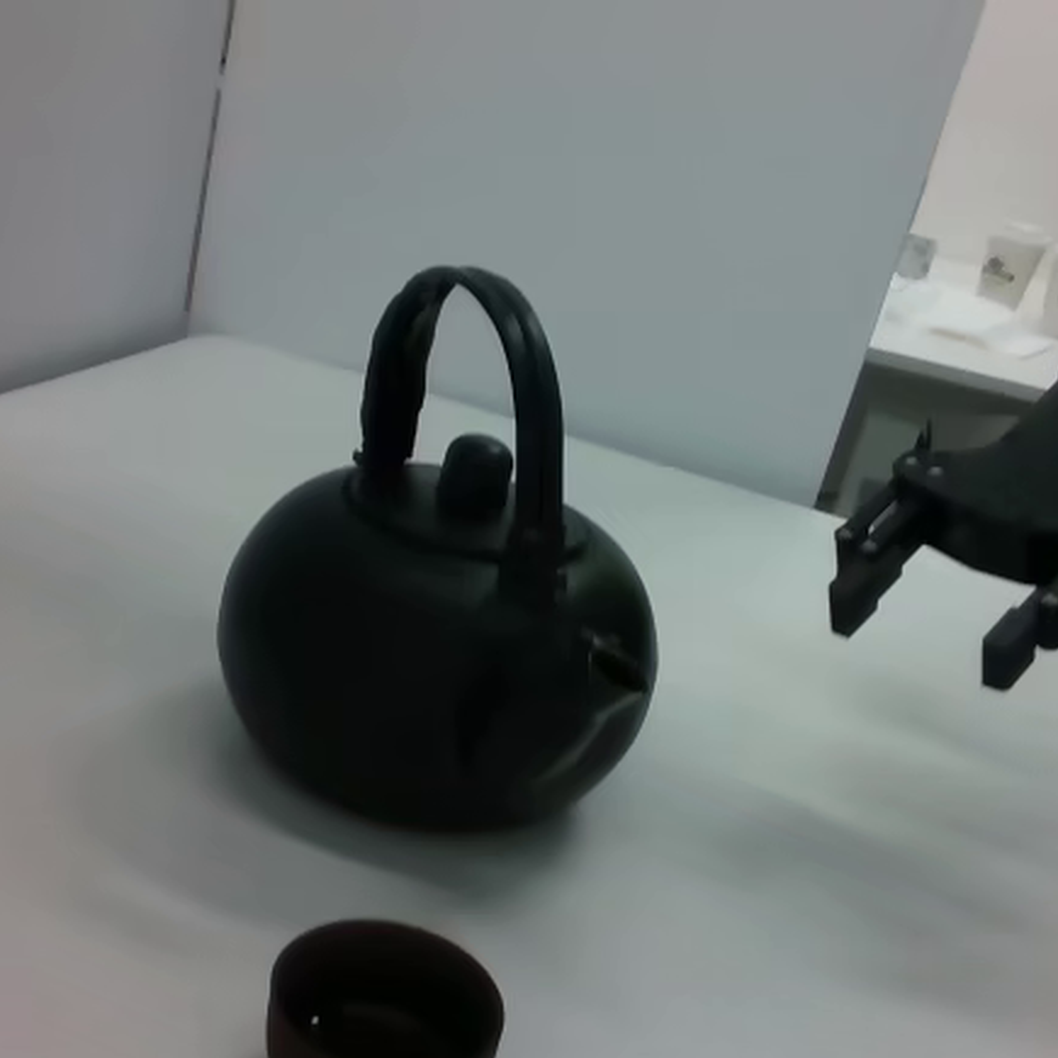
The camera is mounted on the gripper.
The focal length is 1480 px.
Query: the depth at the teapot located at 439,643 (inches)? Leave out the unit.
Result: 15.6
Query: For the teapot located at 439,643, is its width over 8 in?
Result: No
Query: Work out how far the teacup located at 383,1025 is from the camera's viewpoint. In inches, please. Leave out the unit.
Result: 13.8
